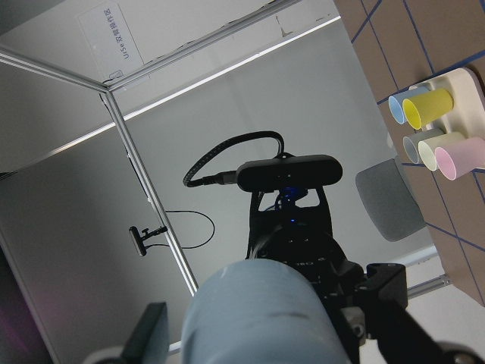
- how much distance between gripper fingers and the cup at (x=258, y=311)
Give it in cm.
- 3.6 cm
